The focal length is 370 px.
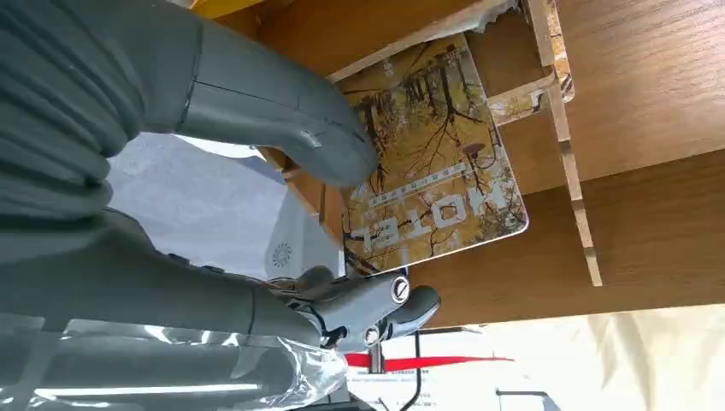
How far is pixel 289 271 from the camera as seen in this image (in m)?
1.29

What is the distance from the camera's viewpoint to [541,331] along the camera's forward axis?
1.764 ft

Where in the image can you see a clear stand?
(560, 94)

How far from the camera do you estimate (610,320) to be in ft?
1.73

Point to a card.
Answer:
(437,188)
